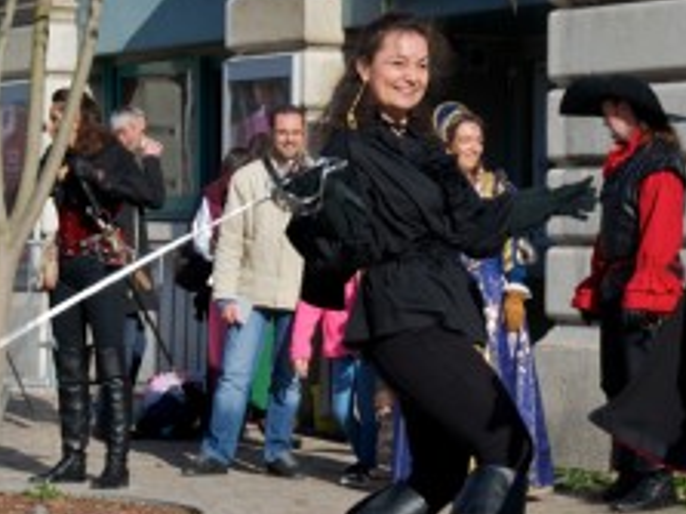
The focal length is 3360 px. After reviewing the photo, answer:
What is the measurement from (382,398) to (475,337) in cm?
486

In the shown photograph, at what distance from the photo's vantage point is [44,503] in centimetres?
1278

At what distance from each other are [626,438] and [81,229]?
268 inches

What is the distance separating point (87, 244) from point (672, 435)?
6855mm

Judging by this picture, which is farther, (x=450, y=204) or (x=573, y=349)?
(x=573, y=349)

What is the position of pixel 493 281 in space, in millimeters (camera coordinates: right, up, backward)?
(601, -98, -13362)

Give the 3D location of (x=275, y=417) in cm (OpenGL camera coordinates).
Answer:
(-30, -70, -1469)

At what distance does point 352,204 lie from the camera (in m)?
8.71

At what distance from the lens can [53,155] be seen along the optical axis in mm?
12292

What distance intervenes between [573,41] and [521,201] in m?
6.64

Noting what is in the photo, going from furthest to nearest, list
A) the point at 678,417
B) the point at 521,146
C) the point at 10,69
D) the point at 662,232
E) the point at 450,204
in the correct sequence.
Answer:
the point at 10,69 > the point at 521,146 > the point at 662,232 > the point at 450,204 > the point at 678,417

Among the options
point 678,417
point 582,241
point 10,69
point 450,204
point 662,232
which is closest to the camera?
point 678,417

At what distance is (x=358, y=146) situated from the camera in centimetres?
883

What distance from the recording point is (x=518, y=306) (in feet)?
44.0

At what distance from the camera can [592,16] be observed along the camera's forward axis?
50.1 ft

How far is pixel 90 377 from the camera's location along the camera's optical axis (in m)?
14.3

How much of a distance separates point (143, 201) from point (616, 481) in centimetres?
228

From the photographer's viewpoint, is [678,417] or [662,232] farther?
[662,232]

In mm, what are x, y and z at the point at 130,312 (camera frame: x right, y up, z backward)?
(-886, -231, -14067)

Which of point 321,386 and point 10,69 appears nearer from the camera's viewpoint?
point 321,386

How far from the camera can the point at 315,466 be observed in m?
15.3

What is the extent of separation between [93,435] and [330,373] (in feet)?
5.91

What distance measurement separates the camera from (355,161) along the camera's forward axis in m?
8.79
